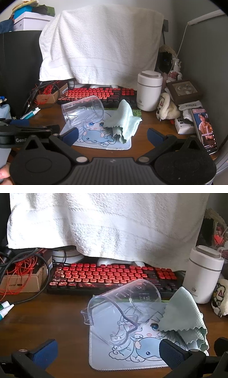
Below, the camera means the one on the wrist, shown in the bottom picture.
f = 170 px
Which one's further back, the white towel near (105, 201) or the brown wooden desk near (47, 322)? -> The more distant is the white towel.
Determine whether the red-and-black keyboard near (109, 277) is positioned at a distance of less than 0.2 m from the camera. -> No
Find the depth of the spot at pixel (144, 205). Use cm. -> The camera is 43.3 cm from the spot at pixel (144, 205).
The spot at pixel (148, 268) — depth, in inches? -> It's about 18.9 in away.
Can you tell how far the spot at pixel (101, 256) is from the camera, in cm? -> 45.9 cm from the camera.
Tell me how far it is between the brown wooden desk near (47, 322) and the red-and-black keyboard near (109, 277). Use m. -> Close to 0.193 m.
